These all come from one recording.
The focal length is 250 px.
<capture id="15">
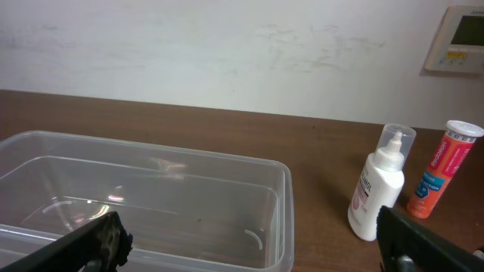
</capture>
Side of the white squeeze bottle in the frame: right.
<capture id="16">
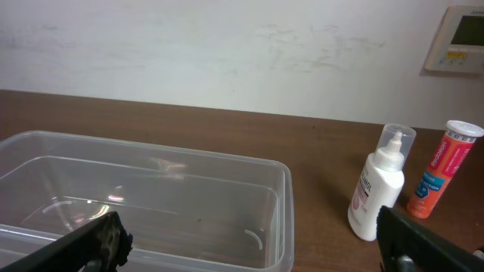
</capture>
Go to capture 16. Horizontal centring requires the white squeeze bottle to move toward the left.
